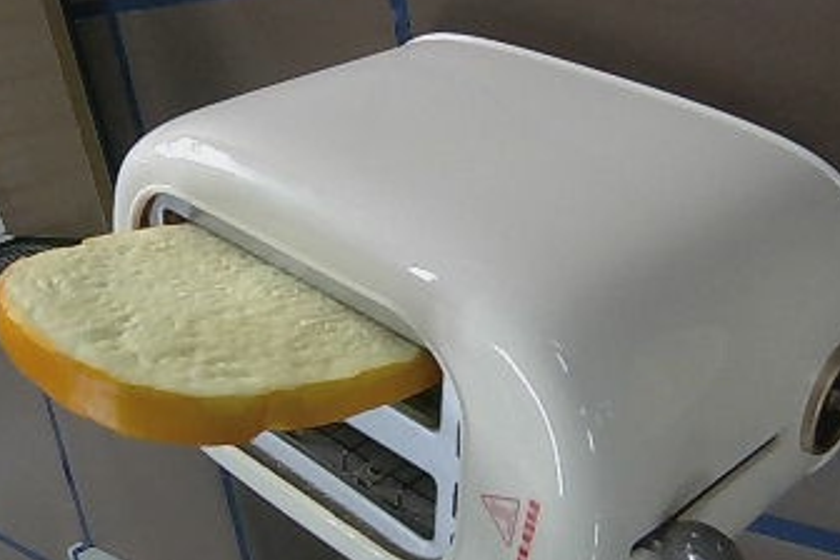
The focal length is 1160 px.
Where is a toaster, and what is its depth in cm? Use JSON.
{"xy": [641, 283], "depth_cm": 30.4}
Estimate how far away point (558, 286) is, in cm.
29.4
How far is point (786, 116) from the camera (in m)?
0.394
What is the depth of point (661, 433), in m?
0.298
